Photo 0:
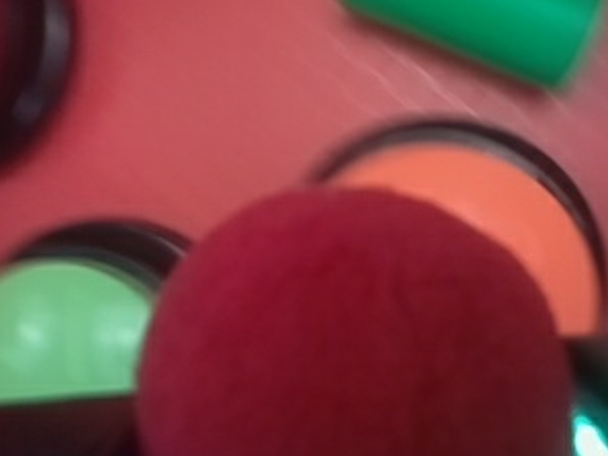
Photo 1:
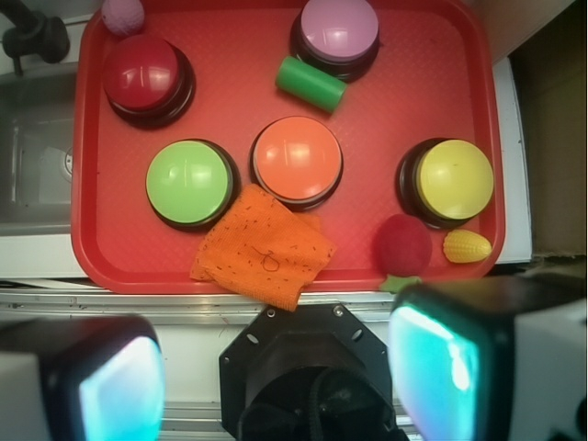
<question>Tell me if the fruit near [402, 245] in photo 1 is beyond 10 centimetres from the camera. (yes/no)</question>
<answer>yes</answer>
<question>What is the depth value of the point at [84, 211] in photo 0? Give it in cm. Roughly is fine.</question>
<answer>20</answer>
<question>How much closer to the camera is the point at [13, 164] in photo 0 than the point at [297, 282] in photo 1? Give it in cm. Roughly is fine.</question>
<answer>4</answer>
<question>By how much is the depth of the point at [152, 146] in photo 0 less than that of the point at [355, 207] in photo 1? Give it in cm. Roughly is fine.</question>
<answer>9</answer>
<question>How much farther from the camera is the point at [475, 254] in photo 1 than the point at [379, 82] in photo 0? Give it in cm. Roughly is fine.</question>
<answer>7</answer>
